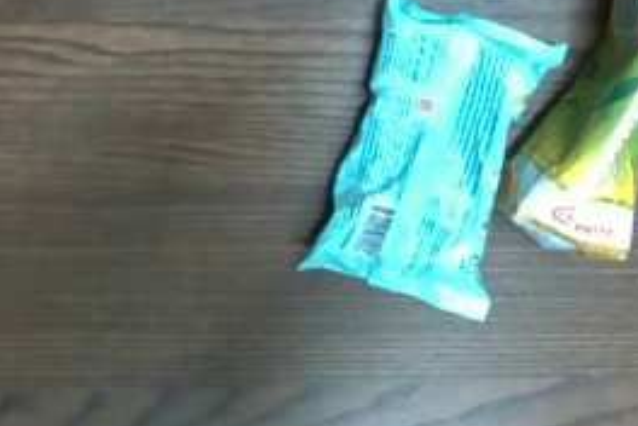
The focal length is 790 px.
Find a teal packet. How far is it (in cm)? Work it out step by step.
Position in the image: (460, 68)
Endpoints: (393, 289), (480, 20)
Size in the image = sqrt((480 - 393)^2 + (289 - 20)^2) = 283 px
True size ≈ 12.0 cm
Distance from the camera = focal length * true size / size in the image = 790 * 12.0 / 283 = 33.5 cm
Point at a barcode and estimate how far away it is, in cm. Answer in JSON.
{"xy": [378, 221], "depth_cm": 32.9}
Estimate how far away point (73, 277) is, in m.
0.348
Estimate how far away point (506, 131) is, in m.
0.325
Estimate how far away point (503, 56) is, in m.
0.324
